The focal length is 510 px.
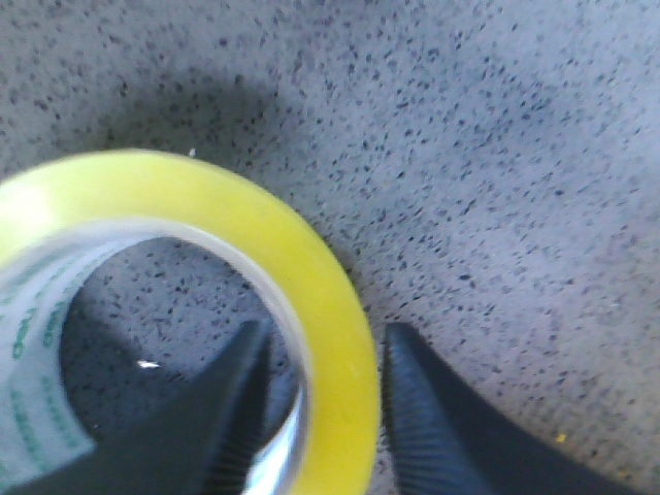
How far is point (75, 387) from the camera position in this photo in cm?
16.0

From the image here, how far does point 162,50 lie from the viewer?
0.523 feet

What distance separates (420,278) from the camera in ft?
0.552

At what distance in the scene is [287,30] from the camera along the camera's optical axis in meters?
0.164

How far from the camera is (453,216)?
0.169 metres

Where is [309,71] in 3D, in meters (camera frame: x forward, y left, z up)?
(0.165, 0.005, 0.053)

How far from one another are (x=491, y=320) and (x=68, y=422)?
0.444 feet

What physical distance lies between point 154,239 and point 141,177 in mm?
72

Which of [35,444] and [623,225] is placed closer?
[35,444]

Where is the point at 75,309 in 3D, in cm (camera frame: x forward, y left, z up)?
(15.9, 7.8, -2.3)

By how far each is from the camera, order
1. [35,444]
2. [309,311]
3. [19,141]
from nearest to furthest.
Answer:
1. [309,311]
2. [35,444]
3. [19,141]

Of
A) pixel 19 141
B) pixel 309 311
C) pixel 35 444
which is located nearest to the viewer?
pixel 309 311

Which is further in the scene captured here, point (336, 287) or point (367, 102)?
point (367, 102)

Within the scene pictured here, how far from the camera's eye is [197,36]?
16.1 cm

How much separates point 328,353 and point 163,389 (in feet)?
0.283

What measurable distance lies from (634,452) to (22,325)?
0.196 meters

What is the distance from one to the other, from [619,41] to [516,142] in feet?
0.162

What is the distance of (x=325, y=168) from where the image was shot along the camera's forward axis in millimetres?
166

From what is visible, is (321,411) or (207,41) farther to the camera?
(207,41)

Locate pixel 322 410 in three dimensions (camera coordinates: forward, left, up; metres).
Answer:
(0.099, 0.001, -0.034)

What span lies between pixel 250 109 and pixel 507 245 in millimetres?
96

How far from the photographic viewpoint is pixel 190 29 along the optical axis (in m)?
0.160

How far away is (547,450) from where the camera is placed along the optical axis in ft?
0.224
